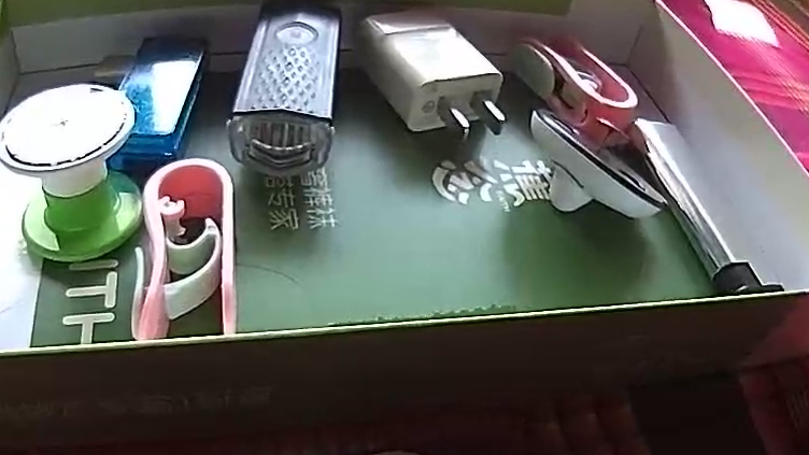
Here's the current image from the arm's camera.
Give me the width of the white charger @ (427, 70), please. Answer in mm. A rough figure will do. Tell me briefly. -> I'd put it at 41 millimeters.
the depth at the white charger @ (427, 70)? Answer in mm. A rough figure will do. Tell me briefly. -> I'd estimate 188 millimeters.
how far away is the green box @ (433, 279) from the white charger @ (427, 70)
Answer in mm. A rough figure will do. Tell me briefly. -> About 67 millimeters apart.
